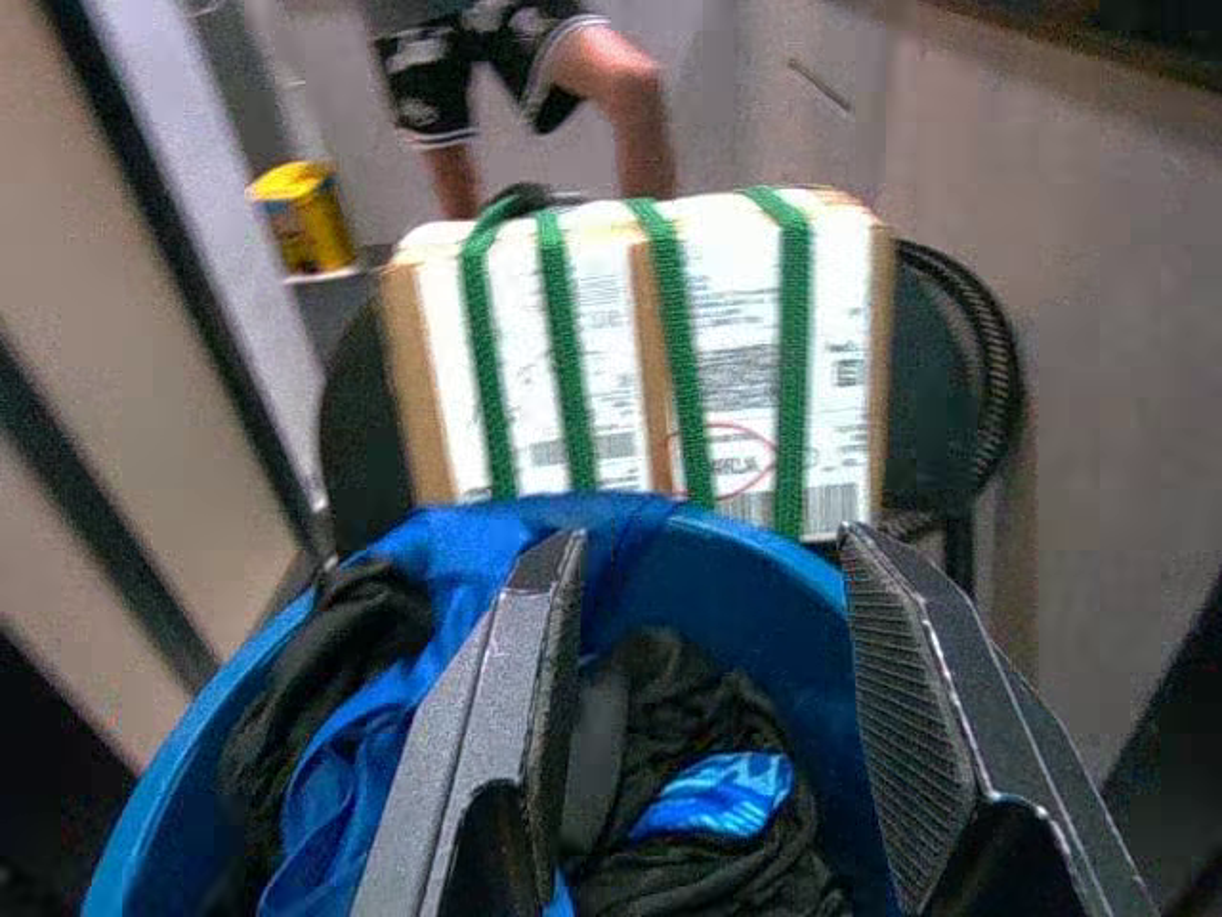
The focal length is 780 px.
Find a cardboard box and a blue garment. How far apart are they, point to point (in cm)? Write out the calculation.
Cardboard box: pixel (732, 239), depth ≈ 36.2 cm
Blue garment: pixel (728, 793), depth ≈ 36.3 cm
Gap across the image ≈ 25.8 cm
Depth gap = 36.3 − 36.2 = 0.1 cm
Straight-line distance = √(gap across the image² + depth gap²) = √(25.8² + 0.1²) = 25.8 cm
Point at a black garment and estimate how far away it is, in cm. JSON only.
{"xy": [694, 711], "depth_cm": 38.6}
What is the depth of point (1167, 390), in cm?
54.0
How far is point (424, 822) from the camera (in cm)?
6.5
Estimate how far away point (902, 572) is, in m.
0.092
